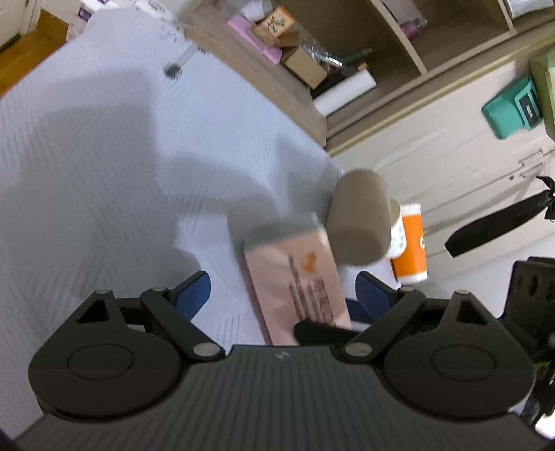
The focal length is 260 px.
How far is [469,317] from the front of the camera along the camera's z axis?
71mm

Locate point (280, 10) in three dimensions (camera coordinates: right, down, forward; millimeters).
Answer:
(-2, -560, 551)

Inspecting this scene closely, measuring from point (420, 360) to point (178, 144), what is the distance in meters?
0.194

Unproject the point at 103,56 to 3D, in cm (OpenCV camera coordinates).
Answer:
(-14.4, -12.9, 14.3)

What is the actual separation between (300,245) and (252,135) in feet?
0.475

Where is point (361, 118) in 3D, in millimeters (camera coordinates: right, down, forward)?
(209, -246, 612)

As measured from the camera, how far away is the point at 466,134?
0.512 metres

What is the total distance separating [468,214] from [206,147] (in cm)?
91.7

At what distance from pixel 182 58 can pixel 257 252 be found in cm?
20.6

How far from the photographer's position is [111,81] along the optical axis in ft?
0.479

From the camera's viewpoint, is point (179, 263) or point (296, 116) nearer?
point (179, 263)

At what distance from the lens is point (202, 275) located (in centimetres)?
12.8

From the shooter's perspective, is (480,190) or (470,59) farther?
(480,190)

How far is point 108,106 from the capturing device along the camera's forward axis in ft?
0.460

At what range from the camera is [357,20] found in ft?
1.970

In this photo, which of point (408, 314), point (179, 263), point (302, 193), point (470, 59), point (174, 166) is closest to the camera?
point (408, 314)

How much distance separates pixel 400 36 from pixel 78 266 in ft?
2.108

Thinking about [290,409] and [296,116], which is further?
[296,116]

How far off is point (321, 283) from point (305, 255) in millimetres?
22

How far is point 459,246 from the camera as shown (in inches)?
28.48

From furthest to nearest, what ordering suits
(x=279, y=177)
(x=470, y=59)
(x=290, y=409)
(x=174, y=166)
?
(x=470, y=59), (x=279, y=177), (x=174, y=166), (x=290, y=409)

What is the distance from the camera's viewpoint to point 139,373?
0.150ft

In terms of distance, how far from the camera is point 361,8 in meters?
0.562
